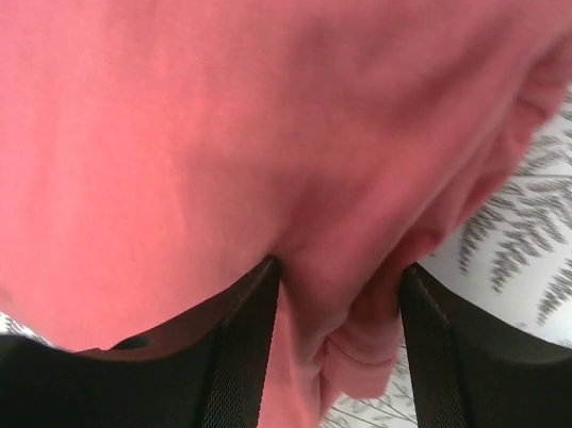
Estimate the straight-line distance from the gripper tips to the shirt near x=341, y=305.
18 mm
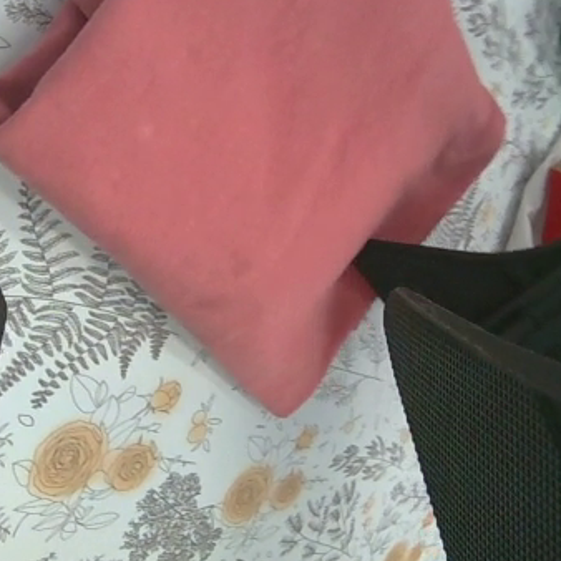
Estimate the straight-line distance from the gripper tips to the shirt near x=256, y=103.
137 mm
